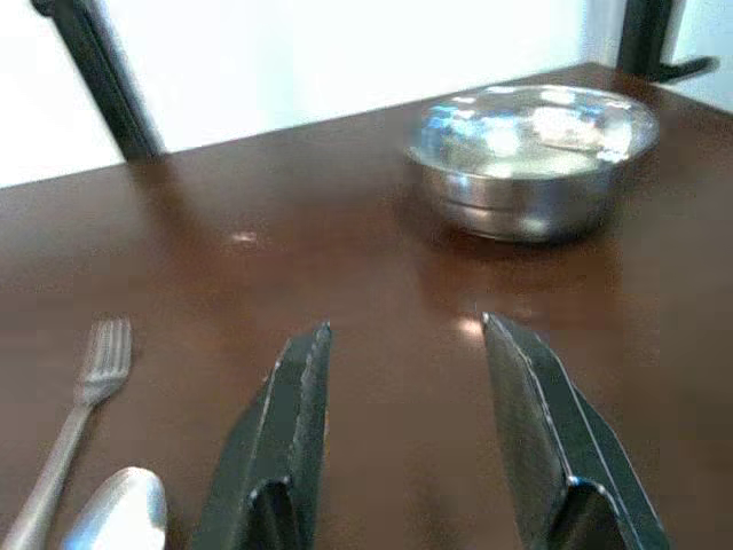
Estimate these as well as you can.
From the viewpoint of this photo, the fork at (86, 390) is 26 cm away.
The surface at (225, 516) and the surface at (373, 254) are 27 cm apart.
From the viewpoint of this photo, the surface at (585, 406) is 7 cm away.
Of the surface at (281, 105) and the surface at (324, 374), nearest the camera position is the surface at (324, 374).
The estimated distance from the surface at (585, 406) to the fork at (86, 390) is 28 cm.
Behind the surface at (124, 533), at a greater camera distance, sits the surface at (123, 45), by 40 cm.
